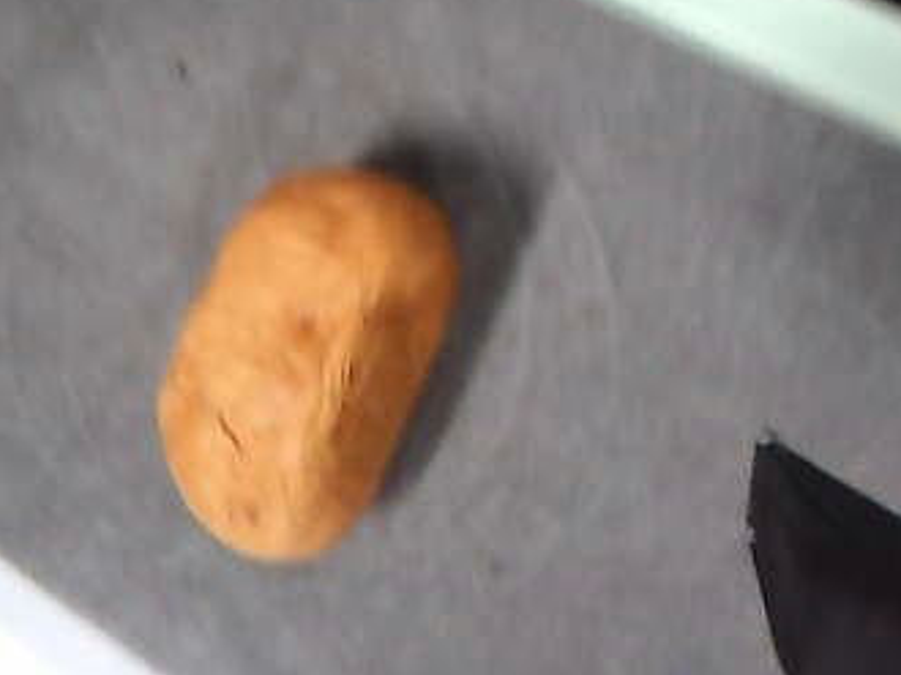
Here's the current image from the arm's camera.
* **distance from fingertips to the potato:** 13.5cm.
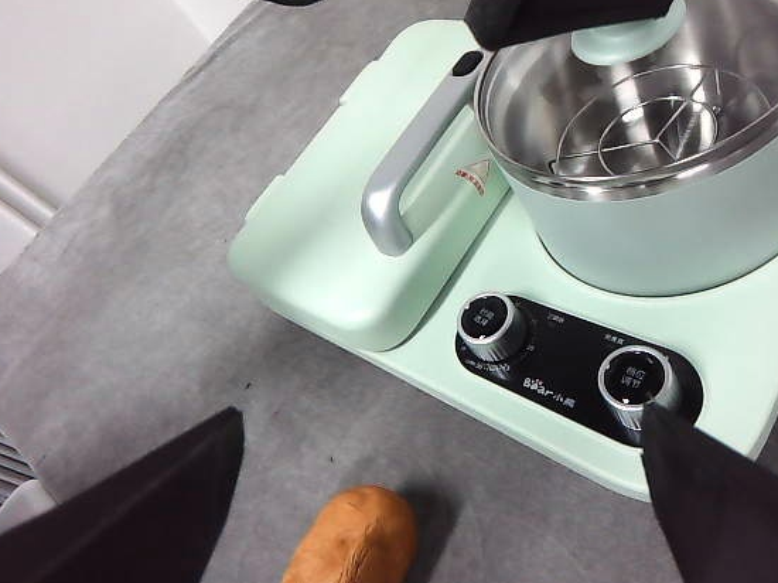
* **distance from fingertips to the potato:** 23.7cm.
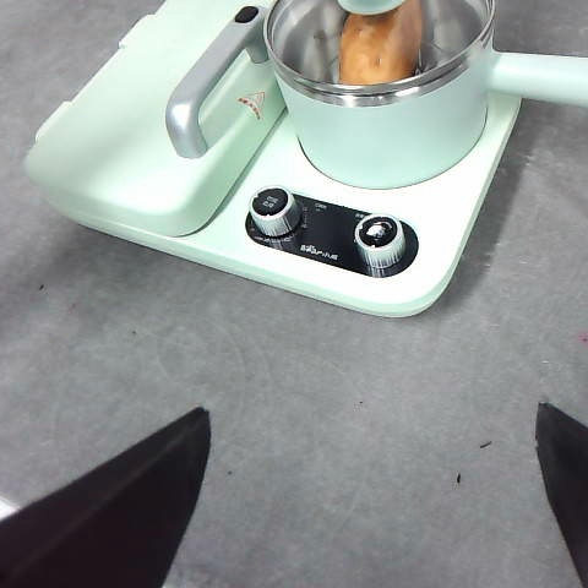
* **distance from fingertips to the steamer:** 27.7cm.
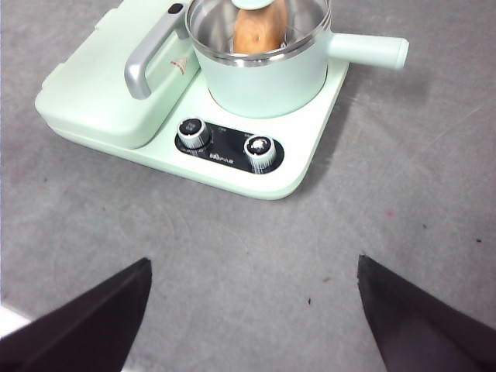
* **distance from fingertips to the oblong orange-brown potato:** 32.3cm.
